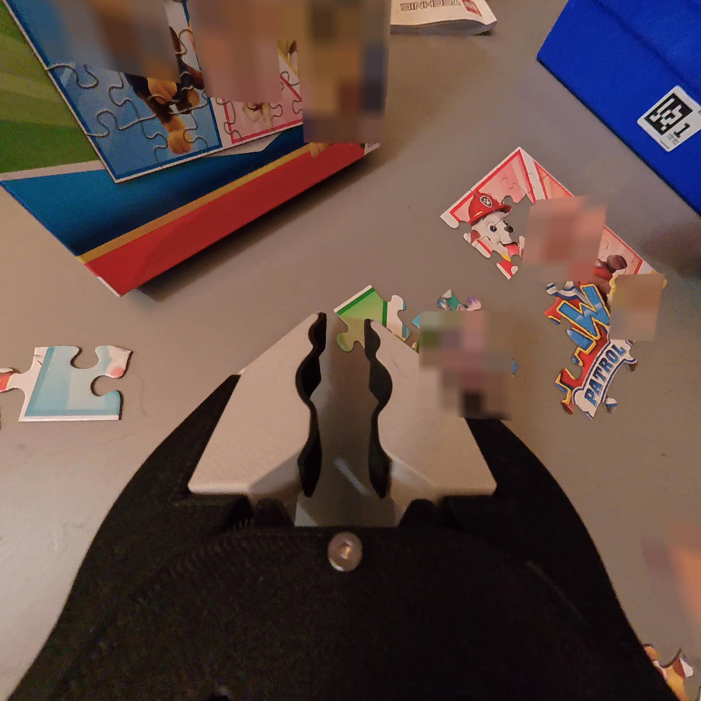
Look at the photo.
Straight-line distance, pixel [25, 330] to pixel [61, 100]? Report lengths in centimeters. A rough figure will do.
Going straight from pixel [25, 330] to pixel [61, 100] covers 10 centimeters.
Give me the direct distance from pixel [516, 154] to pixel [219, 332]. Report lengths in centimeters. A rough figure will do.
Pixel [516, 154] and pixel [219, 332] sit about 27 centimeters from each other.
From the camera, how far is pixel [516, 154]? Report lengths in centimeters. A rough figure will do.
The camera is separated from pixel [516, 154] by 25 centimeters.
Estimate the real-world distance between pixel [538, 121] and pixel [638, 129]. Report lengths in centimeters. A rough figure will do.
Straight-line distance, pixel [538, 121] to pixel [638, 129]: 10 centimeters.
